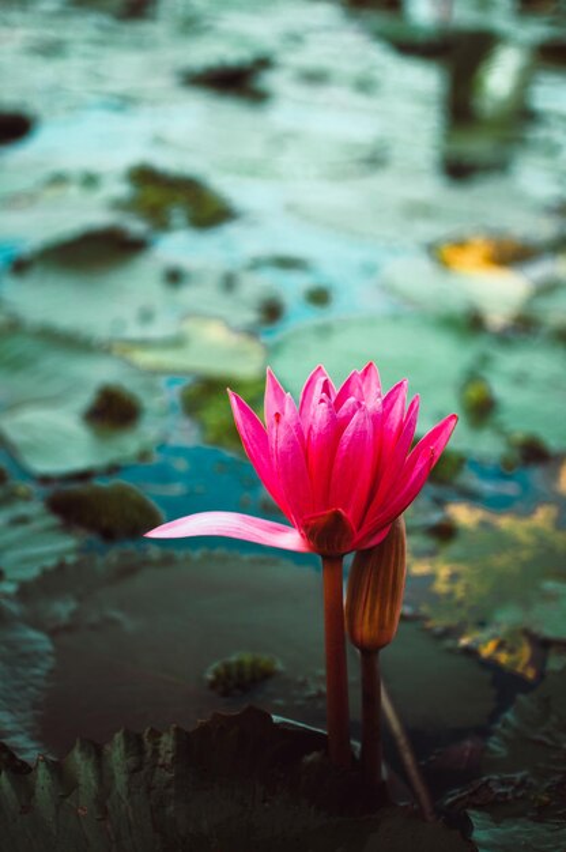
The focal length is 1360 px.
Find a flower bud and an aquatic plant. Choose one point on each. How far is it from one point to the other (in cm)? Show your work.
Flower bud: at (377, 591), depth ~ 63.3 cm
Aquatic plant: at (328, 487), depth ~ 62.1 cm
Offset in the image plane ~ 5.4 cm
Depth offset = 63.3 - 62.1 = 1.2 cm
Straight-line distance = sqrt(offset in the image plane**2 + depth offset**2) = sqrt(5.4**2 + 1.2**2) = 5.5 cm
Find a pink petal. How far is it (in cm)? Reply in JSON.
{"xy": [233, 530], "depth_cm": 62.2}
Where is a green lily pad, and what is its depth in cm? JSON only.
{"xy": [457, 289], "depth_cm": 136.8}
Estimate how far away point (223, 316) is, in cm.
128.3
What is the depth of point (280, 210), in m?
1.591
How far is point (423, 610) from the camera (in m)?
0.869
